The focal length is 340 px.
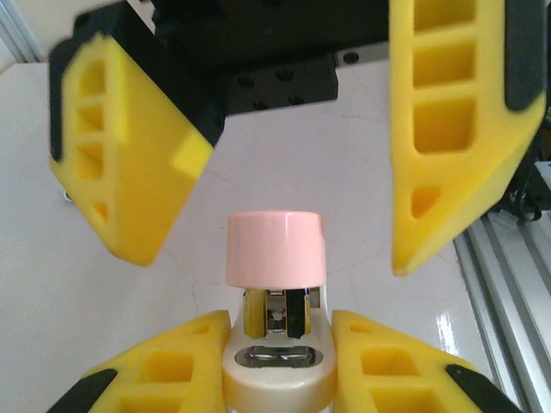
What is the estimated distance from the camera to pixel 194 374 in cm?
6.2

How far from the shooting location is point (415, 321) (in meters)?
0.258

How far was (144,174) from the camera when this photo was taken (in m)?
0.102

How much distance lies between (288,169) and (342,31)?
275 millimetres

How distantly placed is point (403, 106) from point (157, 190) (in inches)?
3.03

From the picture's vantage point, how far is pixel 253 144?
0.422 meters

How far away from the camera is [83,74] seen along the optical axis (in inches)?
3.84

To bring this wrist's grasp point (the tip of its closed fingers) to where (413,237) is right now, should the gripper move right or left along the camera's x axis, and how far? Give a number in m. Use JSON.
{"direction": "right", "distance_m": 0.025}

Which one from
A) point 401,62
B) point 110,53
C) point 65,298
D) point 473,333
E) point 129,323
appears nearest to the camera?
point 401,62

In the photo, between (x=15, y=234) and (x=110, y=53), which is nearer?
(x=110, y=53)

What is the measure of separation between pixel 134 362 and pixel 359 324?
49 millimetres

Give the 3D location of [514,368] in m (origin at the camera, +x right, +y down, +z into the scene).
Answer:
(0.165, 0.113, 0.232)

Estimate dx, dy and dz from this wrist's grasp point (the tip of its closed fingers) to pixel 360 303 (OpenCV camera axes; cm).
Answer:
(6.6, 4.3, 17.8)

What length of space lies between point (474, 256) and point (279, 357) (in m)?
0.285

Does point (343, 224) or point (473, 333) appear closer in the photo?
point (473, 333)

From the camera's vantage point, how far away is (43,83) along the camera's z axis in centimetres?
58.7

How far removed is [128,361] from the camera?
0.065m

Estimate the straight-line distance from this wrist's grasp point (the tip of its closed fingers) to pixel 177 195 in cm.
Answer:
5.8

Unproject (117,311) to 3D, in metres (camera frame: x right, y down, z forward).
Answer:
(-0.134, 0.089, 0.284)

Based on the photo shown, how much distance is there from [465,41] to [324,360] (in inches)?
2.64

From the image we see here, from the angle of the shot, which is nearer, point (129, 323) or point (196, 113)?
point (196, 113)

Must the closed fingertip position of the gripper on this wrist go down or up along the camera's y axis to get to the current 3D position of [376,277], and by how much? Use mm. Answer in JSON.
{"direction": "down", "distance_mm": 26}

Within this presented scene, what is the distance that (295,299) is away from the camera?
7.1cm

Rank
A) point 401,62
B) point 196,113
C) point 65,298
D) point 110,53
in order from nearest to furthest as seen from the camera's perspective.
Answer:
point 401,62 < point 110,53 < point 196,113 < point 65,298

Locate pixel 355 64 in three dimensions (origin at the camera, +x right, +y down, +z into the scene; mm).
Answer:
(30, -53, 126)

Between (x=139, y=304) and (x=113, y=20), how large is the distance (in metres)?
0.245

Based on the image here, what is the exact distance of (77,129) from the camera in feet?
0.320
